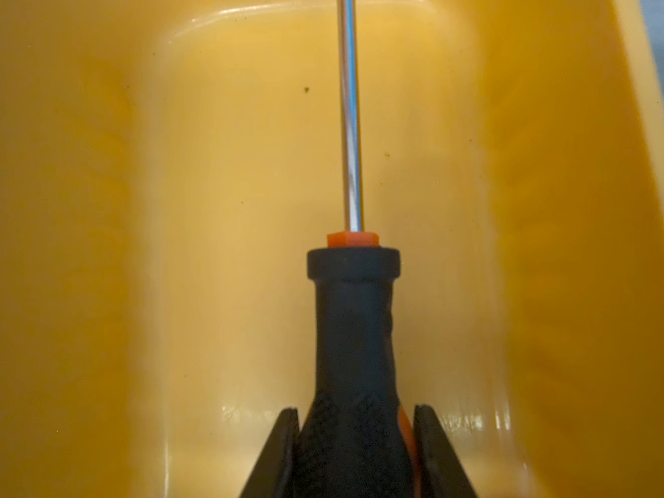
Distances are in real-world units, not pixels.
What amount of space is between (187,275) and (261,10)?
10.7cm

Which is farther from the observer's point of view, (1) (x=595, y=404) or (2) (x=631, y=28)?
(1) (x=595, y=404)

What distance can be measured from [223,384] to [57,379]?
0.047m

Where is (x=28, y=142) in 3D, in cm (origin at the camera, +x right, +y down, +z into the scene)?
(-8.5, -2.9, 10.5)

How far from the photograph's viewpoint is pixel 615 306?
76mm

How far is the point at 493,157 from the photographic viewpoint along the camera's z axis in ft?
0.406

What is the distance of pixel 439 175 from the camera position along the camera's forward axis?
0.429 ft

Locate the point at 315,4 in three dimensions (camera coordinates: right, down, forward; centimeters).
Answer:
(-0.7, -9.6, 14.0)

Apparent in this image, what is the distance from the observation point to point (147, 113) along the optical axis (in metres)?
0.142

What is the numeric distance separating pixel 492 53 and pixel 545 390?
0.115 meters

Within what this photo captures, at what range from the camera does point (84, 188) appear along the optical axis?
12.0 cm

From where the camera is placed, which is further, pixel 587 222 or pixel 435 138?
pixel 435 138

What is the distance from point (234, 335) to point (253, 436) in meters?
0.034

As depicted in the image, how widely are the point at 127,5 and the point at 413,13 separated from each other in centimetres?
10.8

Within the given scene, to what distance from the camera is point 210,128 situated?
0.142 metres

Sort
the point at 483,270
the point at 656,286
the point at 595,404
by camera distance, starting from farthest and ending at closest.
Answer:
the point at 483,270
the point at 595,404
the point at 656,286

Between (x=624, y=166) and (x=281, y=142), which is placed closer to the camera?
(x=624, y=166)

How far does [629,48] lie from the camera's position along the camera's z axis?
0.065m

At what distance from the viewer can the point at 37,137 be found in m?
0.107

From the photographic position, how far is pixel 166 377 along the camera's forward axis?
0.135m

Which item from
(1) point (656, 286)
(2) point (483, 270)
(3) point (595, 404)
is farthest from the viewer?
(2) point (483, 270)

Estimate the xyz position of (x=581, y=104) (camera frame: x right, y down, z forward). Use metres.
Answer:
(0.064, -0.035, 0.079)

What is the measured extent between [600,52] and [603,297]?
0.183 ft
